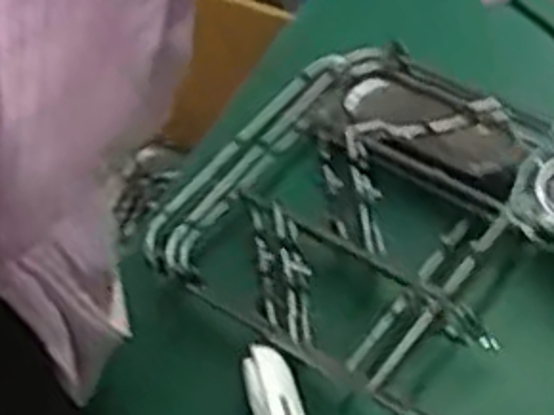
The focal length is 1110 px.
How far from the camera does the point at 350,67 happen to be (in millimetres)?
794

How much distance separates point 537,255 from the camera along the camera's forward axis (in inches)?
28.31

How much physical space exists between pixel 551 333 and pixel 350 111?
0.696ft

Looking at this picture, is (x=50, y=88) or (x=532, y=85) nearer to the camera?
(x=50, y=88)

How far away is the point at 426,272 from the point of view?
0.71 metres

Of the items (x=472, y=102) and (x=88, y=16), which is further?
(x=472, y=102)

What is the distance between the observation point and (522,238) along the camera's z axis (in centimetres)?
72.7

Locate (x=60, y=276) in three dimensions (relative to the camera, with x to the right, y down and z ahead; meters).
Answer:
(-0.103, 0.033, 0.544)

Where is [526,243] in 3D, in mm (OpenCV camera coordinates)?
(165, 24, 724)

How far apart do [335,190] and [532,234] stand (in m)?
0.14

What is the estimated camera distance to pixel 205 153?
830 mm

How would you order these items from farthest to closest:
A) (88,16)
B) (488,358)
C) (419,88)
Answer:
(419,88)
(488,358)
(88,16)

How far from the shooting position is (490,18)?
2.433 feet

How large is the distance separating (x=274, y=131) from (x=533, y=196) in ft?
0.65

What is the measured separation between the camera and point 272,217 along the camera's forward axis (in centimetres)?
73.5

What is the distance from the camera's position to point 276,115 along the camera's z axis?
0.80 meters

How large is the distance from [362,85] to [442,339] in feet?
0.65

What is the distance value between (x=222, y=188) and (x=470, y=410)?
221 millimetres

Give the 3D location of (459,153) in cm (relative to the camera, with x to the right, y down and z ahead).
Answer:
(12.2, -3.6, 73.7)

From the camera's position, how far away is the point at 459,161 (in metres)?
0.73

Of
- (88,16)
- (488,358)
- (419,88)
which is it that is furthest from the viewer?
(419,88)

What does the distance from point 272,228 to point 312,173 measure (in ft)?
0.20

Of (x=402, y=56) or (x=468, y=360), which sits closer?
(x=468, y=360)
